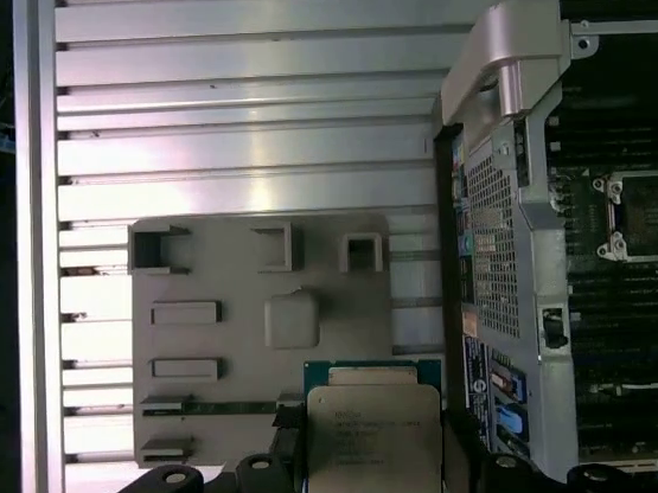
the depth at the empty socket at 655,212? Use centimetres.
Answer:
about 37.4 centimetres
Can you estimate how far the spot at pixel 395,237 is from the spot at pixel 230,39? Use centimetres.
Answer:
about 22.7 centimetres
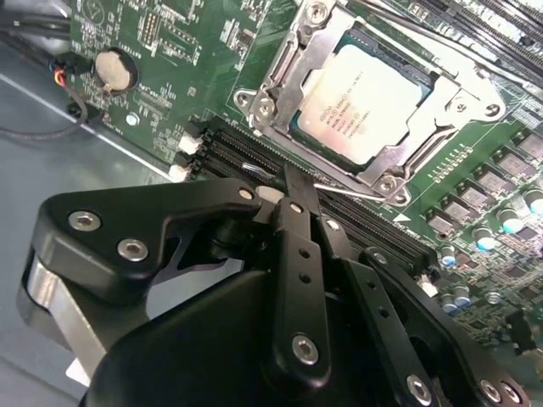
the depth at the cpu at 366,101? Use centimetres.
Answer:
about 14.4 centimetres
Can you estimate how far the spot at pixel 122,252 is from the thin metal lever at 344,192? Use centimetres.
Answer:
about 13.3 centimetres
